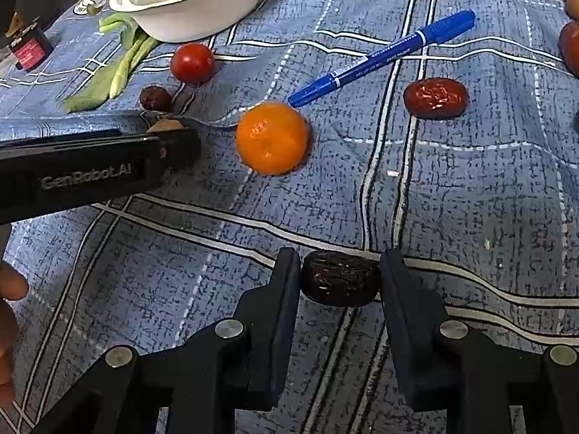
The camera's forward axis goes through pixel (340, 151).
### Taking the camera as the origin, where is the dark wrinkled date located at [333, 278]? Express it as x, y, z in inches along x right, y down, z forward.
0.0, 1.4, 4.5

